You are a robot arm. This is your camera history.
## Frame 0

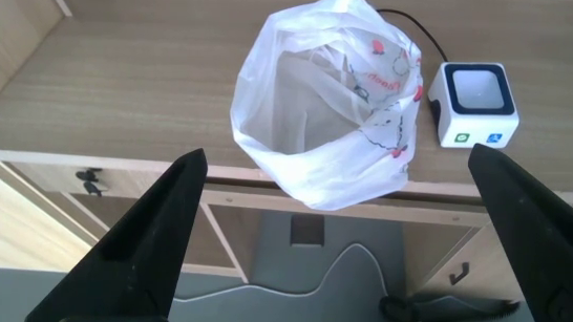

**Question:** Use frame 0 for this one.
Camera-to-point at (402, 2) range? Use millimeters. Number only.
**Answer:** 700

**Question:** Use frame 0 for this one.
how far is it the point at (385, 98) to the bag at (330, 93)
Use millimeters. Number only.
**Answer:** 87

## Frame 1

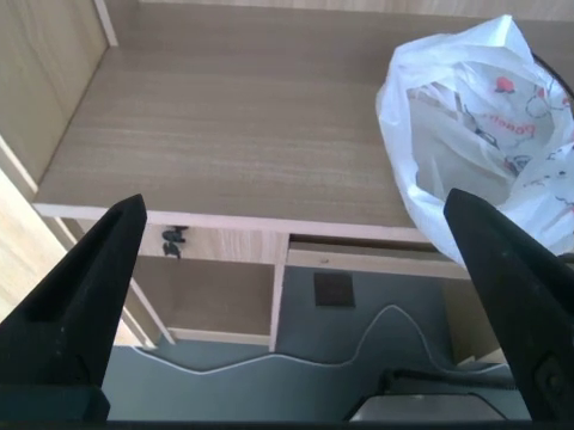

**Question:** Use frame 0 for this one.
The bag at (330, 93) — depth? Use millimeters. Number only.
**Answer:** 540

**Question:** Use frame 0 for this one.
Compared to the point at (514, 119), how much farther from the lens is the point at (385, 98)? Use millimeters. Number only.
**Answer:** 96

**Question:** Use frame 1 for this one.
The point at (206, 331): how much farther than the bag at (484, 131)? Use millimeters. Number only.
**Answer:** 403

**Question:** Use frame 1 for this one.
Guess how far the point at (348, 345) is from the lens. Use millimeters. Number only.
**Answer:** 1087

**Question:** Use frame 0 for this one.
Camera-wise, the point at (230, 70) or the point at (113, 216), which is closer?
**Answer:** point at (230, 70)

